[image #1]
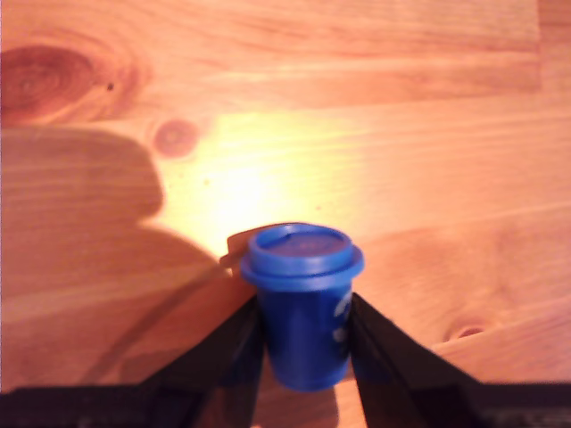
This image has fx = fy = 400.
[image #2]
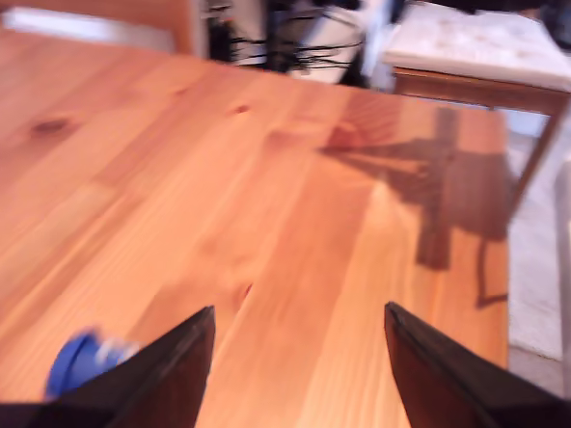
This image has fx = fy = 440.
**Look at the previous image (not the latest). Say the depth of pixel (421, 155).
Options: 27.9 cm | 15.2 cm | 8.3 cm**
15.2 cm

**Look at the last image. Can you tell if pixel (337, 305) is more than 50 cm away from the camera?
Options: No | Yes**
No

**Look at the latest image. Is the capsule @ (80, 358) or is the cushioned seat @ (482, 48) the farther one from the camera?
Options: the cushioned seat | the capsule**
the cushioned seat

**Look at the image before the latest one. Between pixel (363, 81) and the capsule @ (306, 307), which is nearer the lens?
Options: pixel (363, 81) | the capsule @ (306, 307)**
the capsule @ (306, 307)

